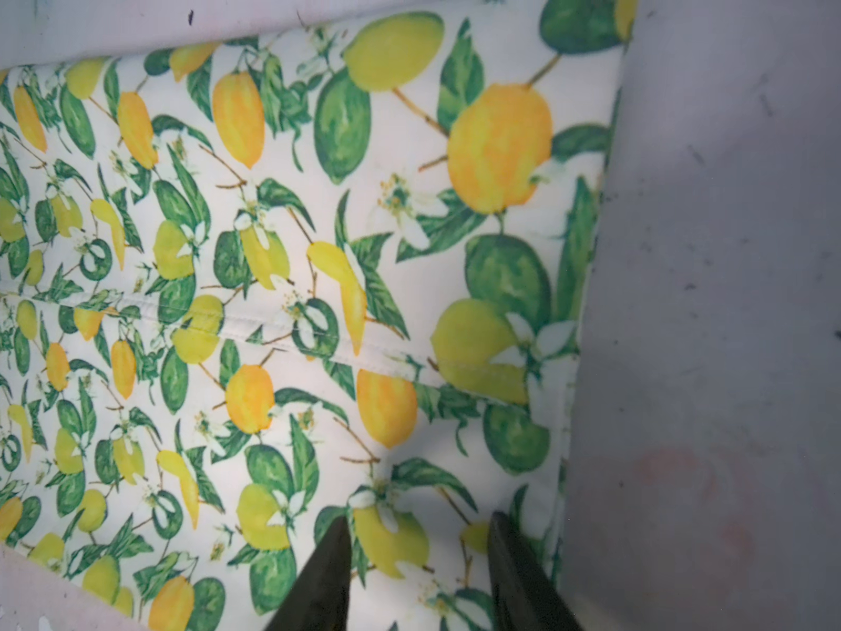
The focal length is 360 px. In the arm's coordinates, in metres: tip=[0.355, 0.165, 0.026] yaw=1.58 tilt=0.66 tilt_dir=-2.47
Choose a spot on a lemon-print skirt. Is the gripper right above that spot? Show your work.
Lemon-print skirt: at (284, 246)
Spot straight below the gripper: (420, 522)
Error right in the picture ≈ -0.041 m
Error up in the picture ≈ 0.075 m
Picture right, in the arm's axes = (cos(yaw), sin(yaw)) = (cos(1.58), sin(1.58)) = (-0.009, 1.000)
Picture up, in the arm's axes = (-sin(yaw), cos(yaw)) = (-1.000, -0.009)
Move = error right × picture right + error up × picture up = -0.041 × (-0.009, 1.000) + 0.075 × (-1.000, -0.009) = (-0.075, -0.042) m
Goal = tip + move = (0.355, 0.165) + (-0.075, -0.042) = (0.280, 0.123) m
Distance to move = √((-0.075)² + (-0.042)²) = 0.086 m
Lined up (within 0.02 m)? 0.086 ≥ 0.02, so no
